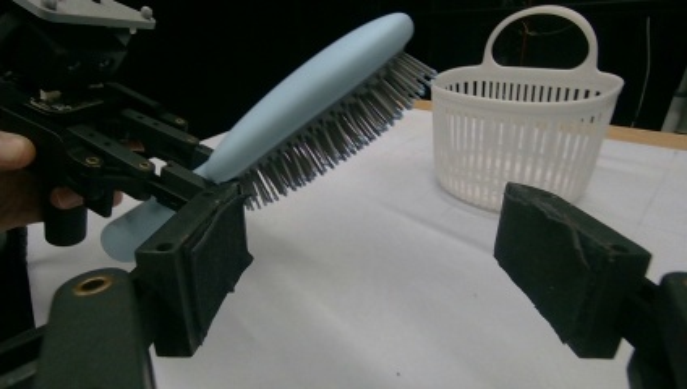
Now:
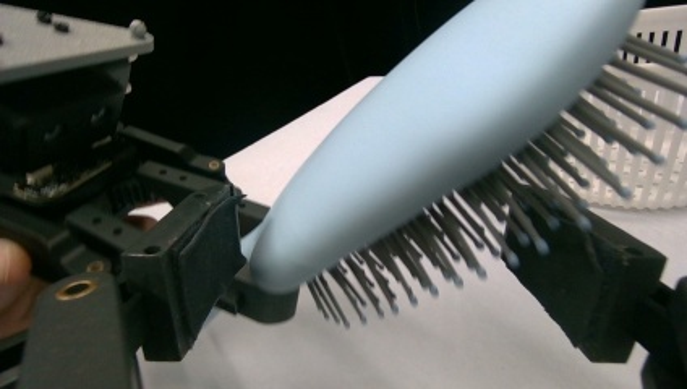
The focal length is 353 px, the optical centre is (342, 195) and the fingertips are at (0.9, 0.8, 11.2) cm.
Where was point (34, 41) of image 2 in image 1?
[80, 2]
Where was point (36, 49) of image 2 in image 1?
[79, 7]
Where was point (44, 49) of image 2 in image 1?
[84, 8]
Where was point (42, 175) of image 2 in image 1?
[53, 96]
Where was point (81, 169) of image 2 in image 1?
[81, 100]
